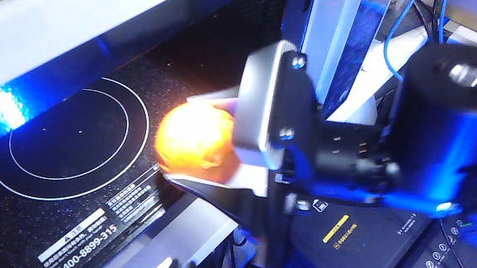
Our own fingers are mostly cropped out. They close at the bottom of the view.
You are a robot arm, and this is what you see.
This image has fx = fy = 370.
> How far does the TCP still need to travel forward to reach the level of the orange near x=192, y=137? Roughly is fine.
0.17 metres
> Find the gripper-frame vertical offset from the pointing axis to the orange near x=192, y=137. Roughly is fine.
0.07 metres down
